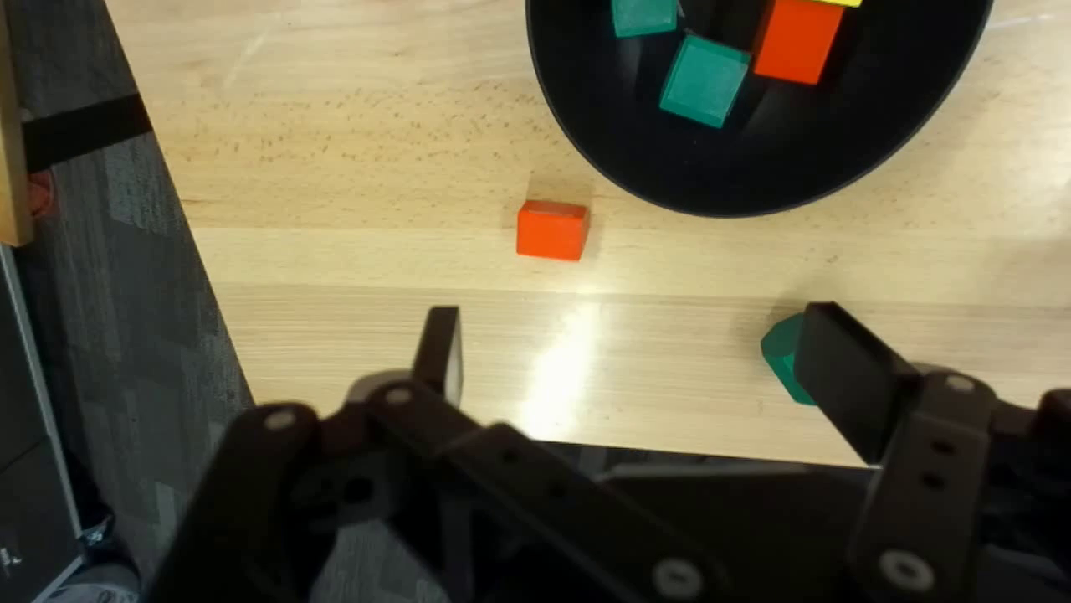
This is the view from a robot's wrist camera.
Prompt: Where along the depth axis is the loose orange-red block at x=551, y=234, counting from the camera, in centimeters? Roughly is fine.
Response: 35 centimeters

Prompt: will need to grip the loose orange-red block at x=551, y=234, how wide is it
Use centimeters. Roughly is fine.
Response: 4 centimeters

